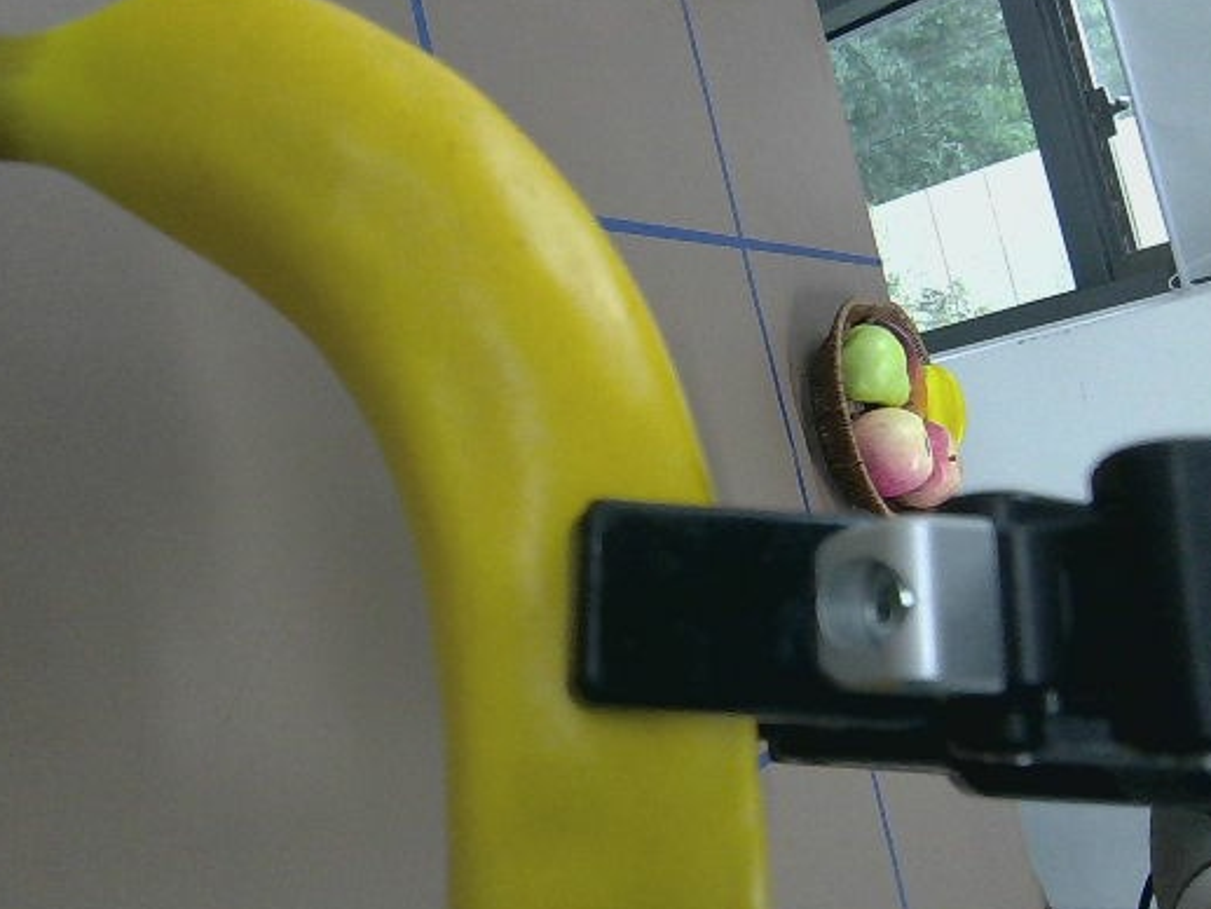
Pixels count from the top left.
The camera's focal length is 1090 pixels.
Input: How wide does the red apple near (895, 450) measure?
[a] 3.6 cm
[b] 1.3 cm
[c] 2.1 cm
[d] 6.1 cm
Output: d
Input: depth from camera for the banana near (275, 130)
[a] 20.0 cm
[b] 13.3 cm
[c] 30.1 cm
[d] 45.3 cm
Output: b
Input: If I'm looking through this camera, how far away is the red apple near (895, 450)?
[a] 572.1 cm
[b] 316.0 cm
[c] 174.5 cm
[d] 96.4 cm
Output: d
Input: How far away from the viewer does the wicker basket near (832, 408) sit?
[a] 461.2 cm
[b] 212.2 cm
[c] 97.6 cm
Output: c
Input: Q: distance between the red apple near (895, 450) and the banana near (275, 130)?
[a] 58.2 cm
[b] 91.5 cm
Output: b
